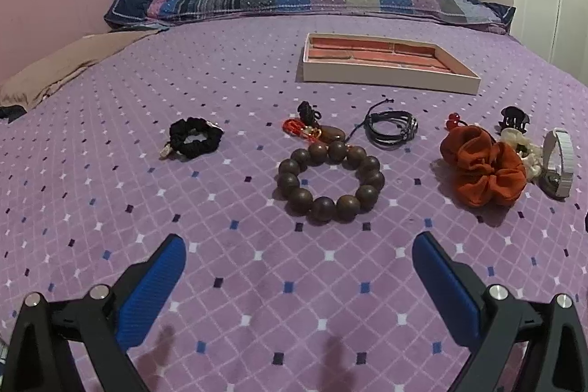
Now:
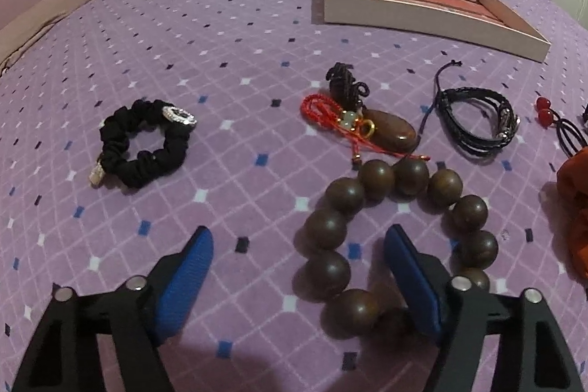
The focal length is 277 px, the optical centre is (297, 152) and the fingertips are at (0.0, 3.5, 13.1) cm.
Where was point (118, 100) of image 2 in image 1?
[170, 120]
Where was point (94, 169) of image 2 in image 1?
[162, 150]
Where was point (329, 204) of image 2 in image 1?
[291, 158]
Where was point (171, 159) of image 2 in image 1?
[211, 144]
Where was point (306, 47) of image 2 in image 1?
[289, 96]
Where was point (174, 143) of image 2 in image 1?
[213, 137]
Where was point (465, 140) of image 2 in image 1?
[378, 138]
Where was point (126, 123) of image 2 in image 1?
[184, 127]
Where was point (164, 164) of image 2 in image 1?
[208, 146]
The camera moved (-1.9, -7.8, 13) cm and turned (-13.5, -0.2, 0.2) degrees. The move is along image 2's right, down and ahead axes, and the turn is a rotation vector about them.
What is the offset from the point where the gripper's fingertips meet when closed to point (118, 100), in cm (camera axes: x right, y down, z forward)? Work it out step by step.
In image 1: (170, 120)
Lens distortion: too large to triangulate
Depth ≈ 19.6 cm
Right of the camera ≈ -15.2 cm
Down from the camera ≈ -4.4 cm
Offset = (right, down, depth) - fingertips = (-15.2, -4.4, 19.6) - (0.0, 3.5, 13.1) = (-15.2, -7.9, 6.5) cm
Would closing now pinch that exact spot? no
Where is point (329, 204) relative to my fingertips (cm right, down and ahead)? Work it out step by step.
In image 1: (291, 158)
Lens distortion: small
With the camera's turn undone = (291, 158) rotated by (13.5, 0.2, -0.2) degrees = (292, 92)
Disparity in y = 92 - 204 = -112 px
Pixels from centre = 92 - 152 = -60 px
Depth = (focal length × move down - pixels from centre × move ahead) / disparity = (277 × (-7.8) - (-60) × 13) / (-112) = (-2160.6 - (-780)) / (-112) = -1380.6 / (-112) = 12.3 cm
Right of the camera = (x - centre x) × depth / focal length = (329 - 297) × 12.3 / 277 = 1.4 cm
Down from the camera = (y - centre y) × depth / focal length = (204 - 152) × 12.3 / 277 = 2.3 cm
Offset = (right, down, depth) - fingertips = (1.4, 2.3, 12.3) - (0.0, 3.5, 13.1) = (1.4, -1.2, -0.8) cm
Would closing now pinch that exact spot? maybe
